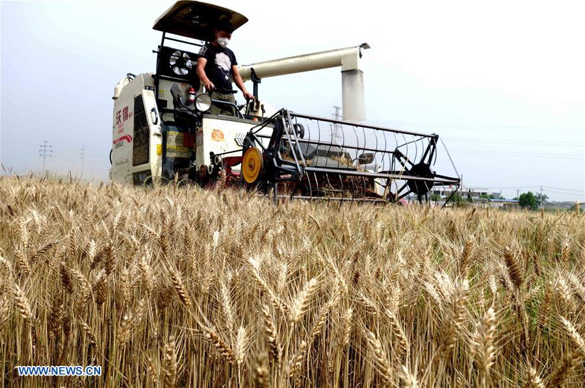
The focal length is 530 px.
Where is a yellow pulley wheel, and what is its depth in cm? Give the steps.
Location: (251, 165)
Endpoints: (250, 183), (253, 147)
Size in pixels = sqrt((253 - 250)^2 + (183 - 147)^2) = 36 px
Real size: about 33.0 cm
Depth = focal length * real size / size in pixels = 530 * 33.0 / 36 = 485.8 cm
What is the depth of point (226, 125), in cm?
590.6
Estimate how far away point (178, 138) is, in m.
6.084
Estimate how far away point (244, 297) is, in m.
2.216
